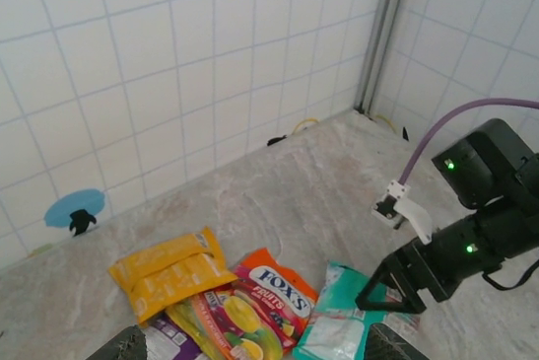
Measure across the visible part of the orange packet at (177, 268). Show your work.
True size ≈ 13.5 cm
Edge pixels: (126, 294), (220, 248)
Size in pixels = √((220 − 126)² + (294 − 248)²) = 105 px
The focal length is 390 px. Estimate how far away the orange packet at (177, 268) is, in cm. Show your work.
Distance = focal length × true size / size in pixels = 390 × 13.5 / 105 = 50.1 cm
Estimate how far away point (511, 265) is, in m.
0.553
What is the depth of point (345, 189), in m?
0.654
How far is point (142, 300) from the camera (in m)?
0.449
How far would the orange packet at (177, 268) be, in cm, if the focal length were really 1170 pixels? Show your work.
Distance = focal length × true size / size in pixels = 1170 × 13.5 / 105 = 150.4 cm
